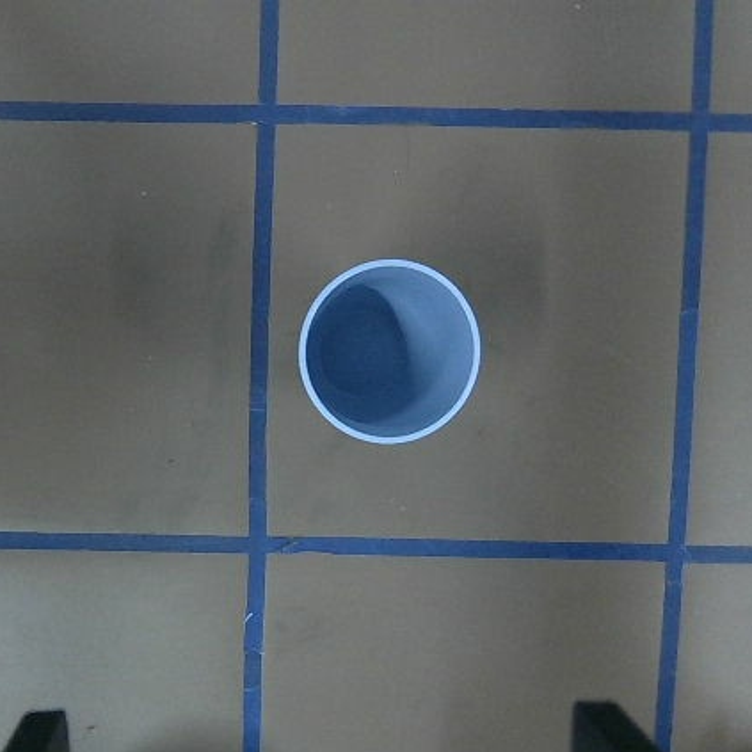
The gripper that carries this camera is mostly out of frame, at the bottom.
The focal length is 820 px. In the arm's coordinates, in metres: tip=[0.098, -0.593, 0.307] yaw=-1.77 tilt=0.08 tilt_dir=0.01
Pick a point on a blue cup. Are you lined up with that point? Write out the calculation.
Blue cup: pixel (390, 333)
Spot straight below the gripper: (287, 520)
Offset right in the picture ≈ 0.058 m
Offset up in the picture ≈ 0.103 m
Picture right, in the arm's axes = (cos(yaw), sin(yaw)) = (cos(-1.77), sin(-1.77)) = (-0.198, -0.980)
Picture up, in the arm's axes = (-sin(yaw), cos(yaw)) = (0.980, -0.198)
Move = offset right × picture right + offset up × picture up = 0.058 × (-0.198, -0.980) + 0.103 × (0.980, -0.198) = (0.089, -0.077) m
Target = tip + move = (0.098, -0.593) + (0.089, -0.077) = (0.187, -0.670) m
Length of the move = √(0.089² + (-0.077)²) = 0.118 m
Lined up (within 0.02 m)? 0.118 ≥ 0.02, so no
